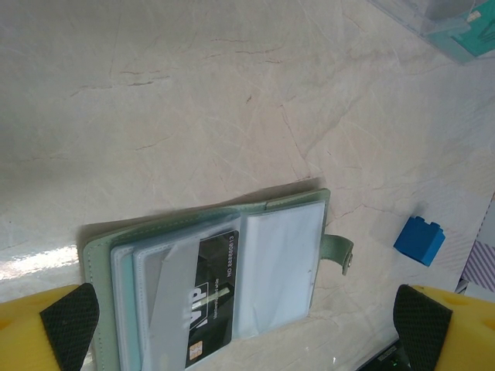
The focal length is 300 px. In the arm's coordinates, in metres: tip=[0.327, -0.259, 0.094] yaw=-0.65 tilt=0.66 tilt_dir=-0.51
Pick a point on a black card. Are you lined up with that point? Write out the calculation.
Black card: pixel (210, 330)
Going straight down, the gripper lands at: (151, 215)
Offset right in the picture ≈ 0.023 m
Offset up in the picture ≈ -0.080 m
Picture right, in the arm's axes = (cos(yaw), sin(yaw)) = (cos(-0.65), sin(-0.65)) = (0.796, -0.605)
Picture up, in the arm's axes = (-sin(yaw), cos(yaw)) = (0.605, 0.796)
Move = offset right × picture right + offset up × picture up = 0.023 × (0.796, -0.605) + (-0.080) × (0.605, 0.796) = (-0.030, -0.078) m
Target = tip + move = (0.327, -0.259) + (-0.030, -0.078) = (0.297, -0.337) m
Length of the move = √((-0.030)² + (-0.078)²) = 0.084 m
Lined up (within 0.02 m)? 0.084 ≥ 0.02, so no
